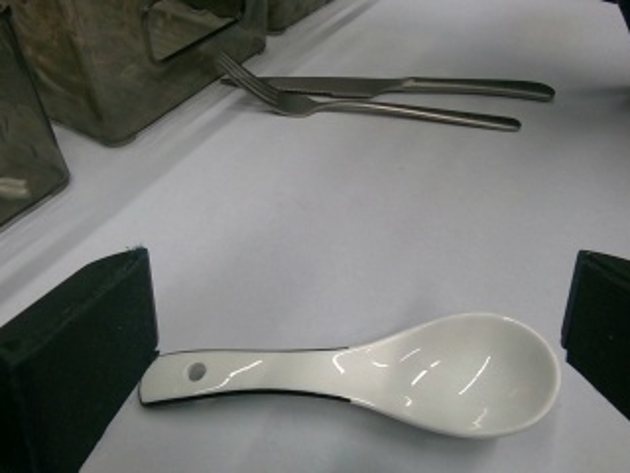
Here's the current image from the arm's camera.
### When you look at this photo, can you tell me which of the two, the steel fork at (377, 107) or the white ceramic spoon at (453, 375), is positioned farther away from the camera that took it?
The steel fork

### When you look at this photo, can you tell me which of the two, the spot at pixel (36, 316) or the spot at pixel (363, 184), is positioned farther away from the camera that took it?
The spot at pixel (363, 184)

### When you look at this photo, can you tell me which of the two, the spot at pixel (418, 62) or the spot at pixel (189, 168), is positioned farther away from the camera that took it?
The spot at pixel (418, 62)

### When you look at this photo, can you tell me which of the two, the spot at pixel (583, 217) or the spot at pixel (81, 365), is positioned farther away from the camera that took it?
The spot at pixel (583, 217)

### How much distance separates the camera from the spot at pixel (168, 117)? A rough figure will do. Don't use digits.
Twenty-four centimetres

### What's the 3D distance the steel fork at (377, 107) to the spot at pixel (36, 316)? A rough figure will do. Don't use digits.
Twenty-three centimetres

